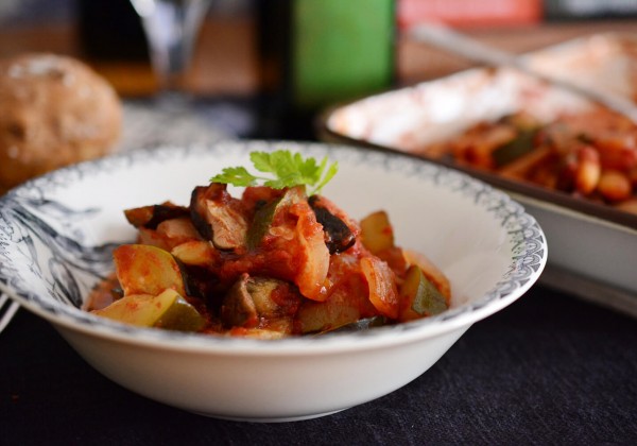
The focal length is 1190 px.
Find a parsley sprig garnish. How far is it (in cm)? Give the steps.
Position in the image: (280, 171)
Edge pixels: (210, 178), (338, 169)
Apparent size = √((338 - 210)² + (178 - 169)²) = 128 px
Real size ≈ 4.9 cm
Distance = focal length · real size / apparent size = 1190 · 4.9 / 128 = 45.6 cm
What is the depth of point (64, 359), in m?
0.454
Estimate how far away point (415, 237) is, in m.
0.510
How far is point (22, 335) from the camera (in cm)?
47.0
